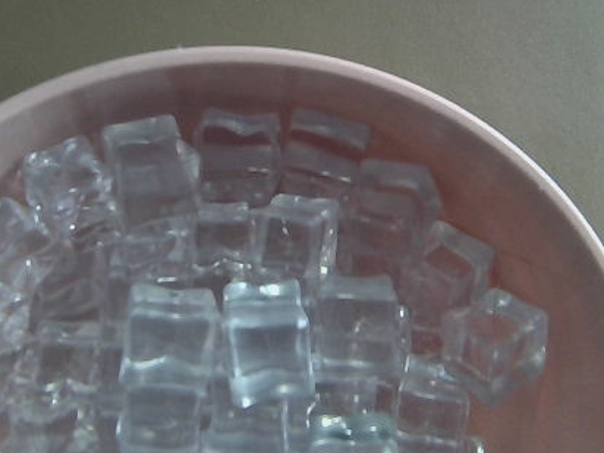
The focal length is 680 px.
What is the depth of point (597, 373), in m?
0.173
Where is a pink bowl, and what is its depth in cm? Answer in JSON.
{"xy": [582, 427], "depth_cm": 18.1}
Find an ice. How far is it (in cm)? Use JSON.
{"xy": [491, 339], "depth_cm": 19.6}
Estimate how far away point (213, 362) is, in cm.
18.9
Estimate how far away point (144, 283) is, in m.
0.192
